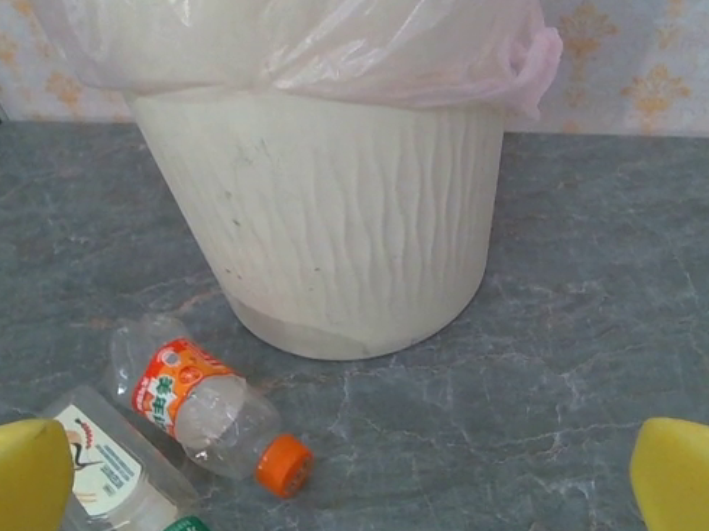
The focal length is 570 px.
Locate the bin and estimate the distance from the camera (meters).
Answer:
(343, 210), 0.284 meters

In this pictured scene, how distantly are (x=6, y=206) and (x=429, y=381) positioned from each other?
512mm

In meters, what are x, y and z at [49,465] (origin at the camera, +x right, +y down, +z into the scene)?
(-0.048, 0.031, 0.090)

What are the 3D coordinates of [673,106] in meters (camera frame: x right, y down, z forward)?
(0.309, -0.154, 0.539)

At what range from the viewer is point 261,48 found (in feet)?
0.702

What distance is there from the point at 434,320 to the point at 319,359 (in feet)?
0.287

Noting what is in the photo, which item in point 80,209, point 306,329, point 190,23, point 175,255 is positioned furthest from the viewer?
point 80,209

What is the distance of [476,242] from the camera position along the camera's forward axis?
1.197 feet

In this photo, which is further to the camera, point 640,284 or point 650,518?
point 640,284

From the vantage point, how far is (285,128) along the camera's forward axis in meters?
0.243

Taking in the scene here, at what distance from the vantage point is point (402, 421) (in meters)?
0.367

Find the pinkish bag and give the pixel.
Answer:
[517,51]

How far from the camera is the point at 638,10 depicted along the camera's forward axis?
0.491 metres

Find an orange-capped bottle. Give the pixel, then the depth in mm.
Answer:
(206,413), 328 mm

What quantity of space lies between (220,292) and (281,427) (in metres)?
0.163

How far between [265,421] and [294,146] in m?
0.168

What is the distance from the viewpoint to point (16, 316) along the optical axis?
48.7 cm

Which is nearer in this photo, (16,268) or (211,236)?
(211,236)

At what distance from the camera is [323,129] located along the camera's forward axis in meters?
0.244

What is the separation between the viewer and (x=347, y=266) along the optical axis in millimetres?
320
